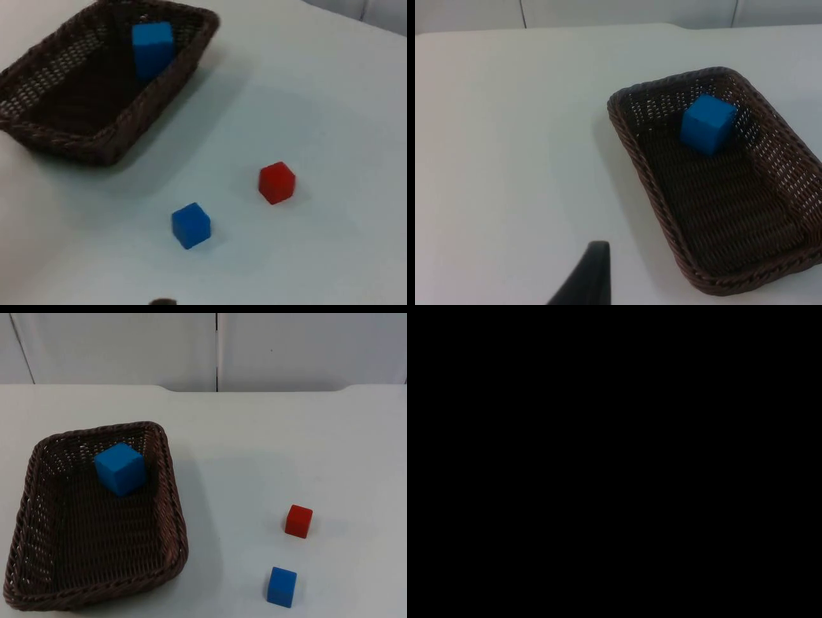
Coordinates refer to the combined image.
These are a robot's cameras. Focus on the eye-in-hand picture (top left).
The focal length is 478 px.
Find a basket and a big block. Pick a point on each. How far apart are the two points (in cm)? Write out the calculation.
Basket: at (41, 130), depth ≈ 49.8 cm
Big block: at (153, 49), depth ≈ 60.4 cm
Difference in the image plane ≈ 15.8 cm
Depth difference = 60.4 − 49.8 = 10.6 cm
Distance = √(difference in the image plane² + depth difference²) = √(15.8² + 10.6²) = 19.0 cm
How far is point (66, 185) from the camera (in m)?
0.534
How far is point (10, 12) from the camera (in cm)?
79.8
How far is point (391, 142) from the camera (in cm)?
56.3
